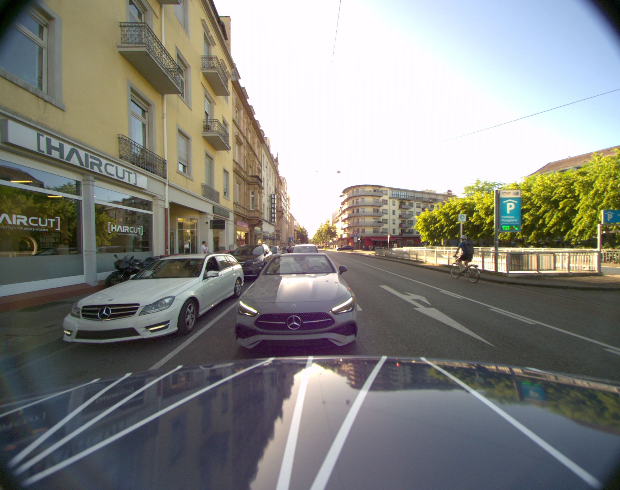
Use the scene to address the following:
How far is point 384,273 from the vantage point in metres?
12.3

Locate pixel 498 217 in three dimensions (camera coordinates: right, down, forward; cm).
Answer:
(882, -140, 1027)

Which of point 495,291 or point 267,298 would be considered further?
point 495,291

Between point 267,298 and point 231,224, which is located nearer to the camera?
point 267,298

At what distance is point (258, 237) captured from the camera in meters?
30.0

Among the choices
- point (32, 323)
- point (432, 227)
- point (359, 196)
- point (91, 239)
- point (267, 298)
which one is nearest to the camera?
point (267, 298)

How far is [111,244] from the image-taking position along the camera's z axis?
11.1 metres

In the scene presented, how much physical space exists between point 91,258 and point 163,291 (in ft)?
15.7

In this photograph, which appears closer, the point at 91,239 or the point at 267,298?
the point at 267,298

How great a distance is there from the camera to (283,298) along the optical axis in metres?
3.26

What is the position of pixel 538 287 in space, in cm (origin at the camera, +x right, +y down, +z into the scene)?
(820, 146, 785)

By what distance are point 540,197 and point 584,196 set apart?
12.5 ft

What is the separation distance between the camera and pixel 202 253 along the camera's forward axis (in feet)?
38.8

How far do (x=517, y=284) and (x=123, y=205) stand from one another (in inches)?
709

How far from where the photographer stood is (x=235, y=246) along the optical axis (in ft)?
60.0

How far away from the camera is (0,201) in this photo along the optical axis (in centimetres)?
841

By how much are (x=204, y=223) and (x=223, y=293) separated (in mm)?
10323

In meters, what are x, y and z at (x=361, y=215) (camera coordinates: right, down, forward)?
(13.82, -8.85, 60.12)

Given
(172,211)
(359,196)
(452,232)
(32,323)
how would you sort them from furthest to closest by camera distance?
(359,196), (452,232), (172,211), (32,323)

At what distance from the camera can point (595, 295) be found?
7.07 meters

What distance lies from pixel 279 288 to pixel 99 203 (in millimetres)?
7568

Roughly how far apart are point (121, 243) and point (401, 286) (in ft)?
44.7

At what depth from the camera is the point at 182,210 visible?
13408 mm
